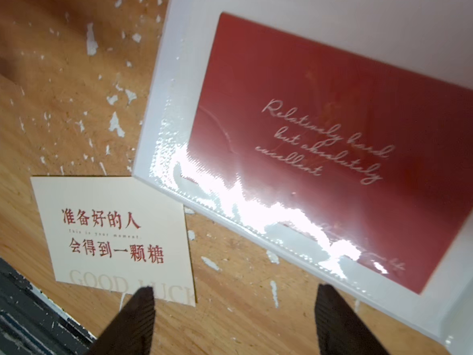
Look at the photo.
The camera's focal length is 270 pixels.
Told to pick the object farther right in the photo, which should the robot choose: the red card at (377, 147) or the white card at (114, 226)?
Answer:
The red card.
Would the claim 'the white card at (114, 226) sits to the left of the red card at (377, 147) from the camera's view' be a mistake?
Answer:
No.
